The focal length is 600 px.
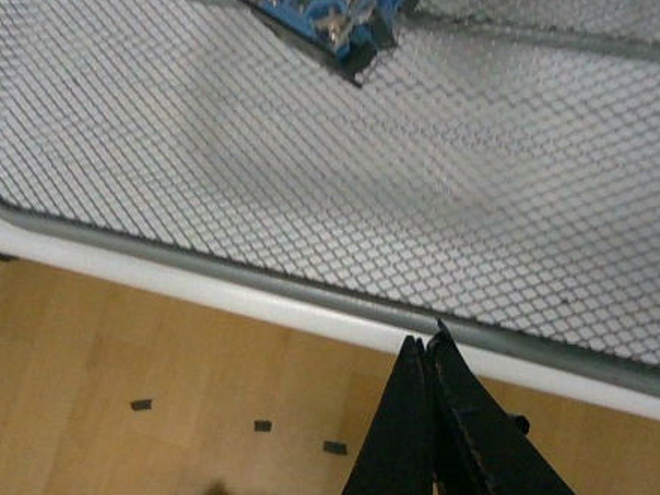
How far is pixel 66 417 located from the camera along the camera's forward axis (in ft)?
3.794

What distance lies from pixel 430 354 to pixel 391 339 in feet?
0.495

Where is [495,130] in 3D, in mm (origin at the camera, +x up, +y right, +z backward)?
(50, 71, -251)

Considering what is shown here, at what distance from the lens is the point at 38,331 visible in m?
1.205

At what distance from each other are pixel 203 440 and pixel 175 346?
0.175 metres

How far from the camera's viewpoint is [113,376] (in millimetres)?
1149

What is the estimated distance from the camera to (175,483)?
108.2 centimetres

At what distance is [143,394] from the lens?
44.38 inches

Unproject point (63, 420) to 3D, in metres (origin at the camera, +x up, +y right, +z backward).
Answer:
(-0.324, -0.499, -1.157)

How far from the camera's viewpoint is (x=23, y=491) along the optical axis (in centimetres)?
114.9

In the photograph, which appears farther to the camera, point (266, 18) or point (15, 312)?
point (15, 312)

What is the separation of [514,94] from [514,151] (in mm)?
26

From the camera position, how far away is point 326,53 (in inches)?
6.53

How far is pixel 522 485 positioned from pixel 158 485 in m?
1.140

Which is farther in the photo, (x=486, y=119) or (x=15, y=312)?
(x=15, y=312)

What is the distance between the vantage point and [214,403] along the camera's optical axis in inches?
42.95

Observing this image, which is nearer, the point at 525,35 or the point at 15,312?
the point at 525,35

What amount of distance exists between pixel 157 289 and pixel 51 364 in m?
1.080

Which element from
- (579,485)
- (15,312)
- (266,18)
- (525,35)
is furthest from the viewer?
(15,312)

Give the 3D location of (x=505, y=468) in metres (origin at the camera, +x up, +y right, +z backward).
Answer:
(-0.026, 0.021, -0.070)

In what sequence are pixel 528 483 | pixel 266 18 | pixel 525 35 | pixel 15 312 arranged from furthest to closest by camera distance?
pixel 15 312 → pixel 525 35 → pixel 266 18 → pixel 528 483

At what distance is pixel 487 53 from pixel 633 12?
0.060 m

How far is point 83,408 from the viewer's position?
3.780 ft
